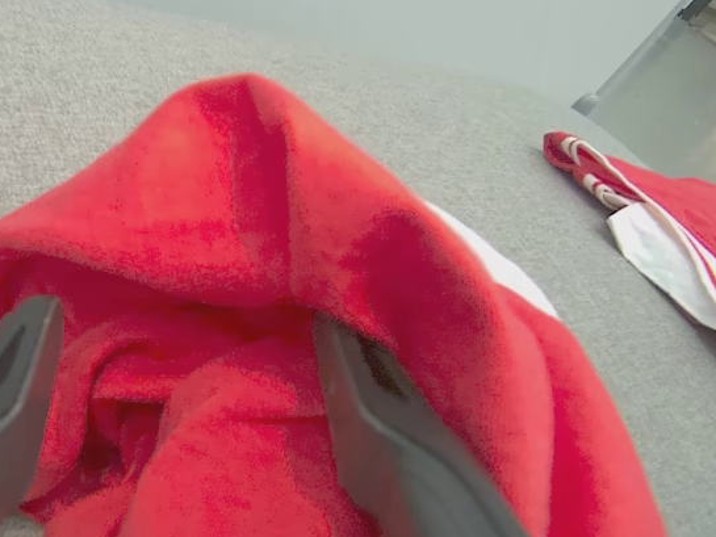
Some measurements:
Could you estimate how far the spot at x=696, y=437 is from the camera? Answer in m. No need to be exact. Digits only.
0.30
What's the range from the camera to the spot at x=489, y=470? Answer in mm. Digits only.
87
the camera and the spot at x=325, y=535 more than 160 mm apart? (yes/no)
No.
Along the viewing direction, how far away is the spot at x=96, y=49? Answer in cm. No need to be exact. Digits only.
25
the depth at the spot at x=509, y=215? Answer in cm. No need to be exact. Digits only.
34
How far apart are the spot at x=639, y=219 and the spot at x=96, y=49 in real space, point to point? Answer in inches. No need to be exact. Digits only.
11
